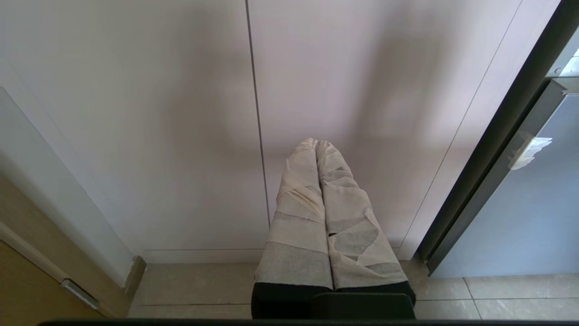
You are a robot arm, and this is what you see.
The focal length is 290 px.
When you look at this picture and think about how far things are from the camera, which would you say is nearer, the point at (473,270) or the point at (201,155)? the point at (201,155)
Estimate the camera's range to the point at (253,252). approx. 108.8 cm
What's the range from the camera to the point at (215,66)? approx. 57.0 cm
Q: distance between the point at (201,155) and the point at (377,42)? approx. 46.7 cm
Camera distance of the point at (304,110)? approx. 64.6 cm
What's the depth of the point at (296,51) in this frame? approx. 55.3 cm
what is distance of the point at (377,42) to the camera approx. 54.3 cm
